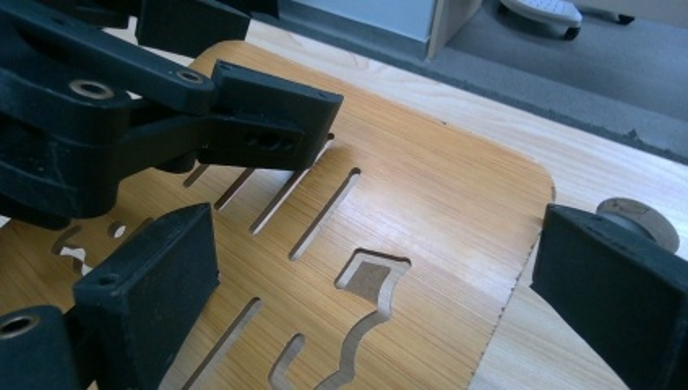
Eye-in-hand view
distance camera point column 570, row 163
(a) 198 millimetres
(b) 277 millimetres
b
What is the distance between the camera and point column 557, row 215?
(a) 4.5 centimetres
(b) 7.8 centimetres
b
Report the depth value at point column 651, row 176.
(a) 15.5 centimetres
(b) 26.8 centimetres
b
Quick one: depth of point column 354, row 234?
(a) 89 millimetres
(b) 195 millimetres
a
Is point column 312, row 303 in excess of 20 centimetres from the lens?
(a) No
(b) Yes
a
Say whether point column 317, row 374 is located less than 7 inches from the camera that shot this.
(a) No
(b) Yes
b
